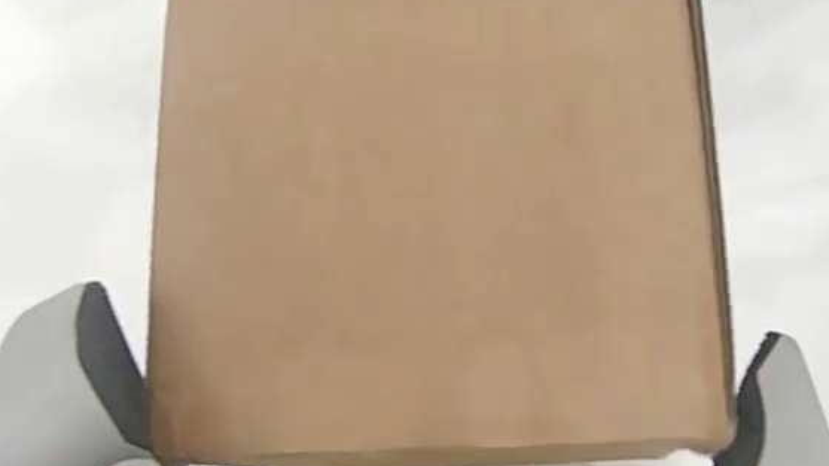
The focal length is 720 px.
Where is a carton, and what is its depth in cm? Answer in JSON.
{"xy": [442, 201], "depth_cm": 10.4}
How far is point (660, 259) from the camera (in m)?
0.100
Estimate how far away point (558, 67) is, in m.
0.104
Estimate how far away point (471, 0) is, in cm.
10.7
